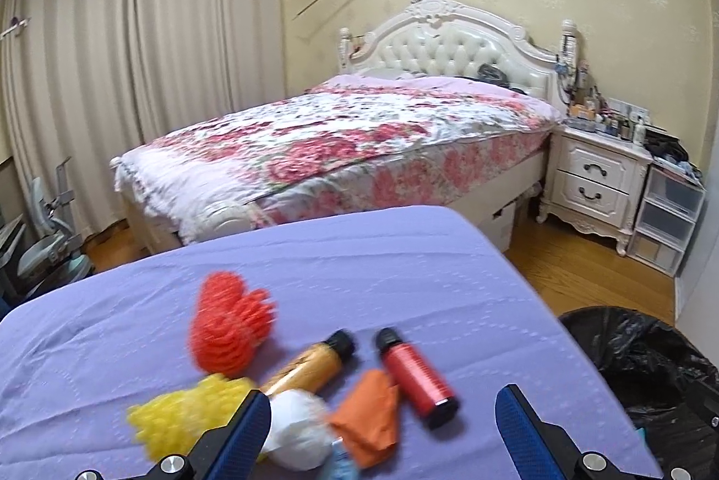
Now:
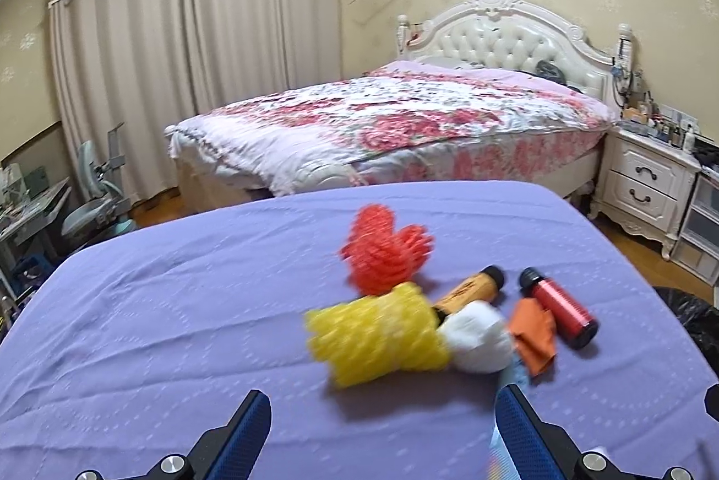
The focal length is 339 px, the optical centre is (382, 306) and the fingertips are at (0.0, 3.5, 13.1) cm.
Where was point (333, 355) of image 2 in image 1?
[151, 449]
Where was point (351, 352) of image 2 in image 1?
[163, 447]
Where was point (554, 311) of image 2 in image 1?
[403, 385]
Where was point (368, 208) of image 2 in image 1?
[210, 278]
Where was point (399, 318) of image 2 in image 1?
[198, 417]
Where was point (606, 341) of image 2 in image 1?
[479, 413]
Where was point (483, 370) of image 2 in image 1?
[297, 467]
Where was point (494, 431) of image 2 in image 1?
out of view
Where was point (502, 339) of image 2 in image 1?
[304, 440]
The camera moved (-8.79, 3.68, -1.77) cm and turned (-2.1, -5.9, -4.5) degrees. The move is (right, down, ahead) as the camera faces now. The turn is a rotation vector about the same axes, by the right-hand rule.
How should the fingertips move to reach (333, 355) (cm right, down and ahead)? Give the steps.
Same point in image 1: (151, 449)
Lens distortion: too large to triangulate
Depth ≈ 16.8 cm
Right of the camera = (x - centre x) · depth / focal length = (333 - 382) · 16.8 / 339 = -2.4 cm
Down from the camera = (y - centre y) · depth / focal length = (355 - 306) · 16.8 / 339 = 2.4 cm
Offset = (right, down, depth) - fingertips = (-2.4, 2.4, 16.8) - (0.0, 3.5, 13.1) = (-2.4, -1.1, 3.7) cm
Between the fingers? no
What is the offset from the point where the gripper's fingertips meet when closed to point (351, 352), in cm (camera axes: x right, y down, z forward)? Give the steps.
Same point in image 1: (163, 447)
Lens distortion: too large to triangulate
Depth ≈ 16.8 cm
Right of the camera = (x - centre x) · depth / focal length = (351 - 382) · 16.8 / 339 = -1.5 cm
Down from the camera = (y - centre y) · depth / focal length = (352 - 306) · 16.8 / 339 = 2.3 cm
Offset = (right, down, depth) - fingertips = (-1.5, 2.3, 16.8) - (0.0, 3.5, 13.1) = (-1.5, -1.2, 3.7) cm
Between the fingers? no
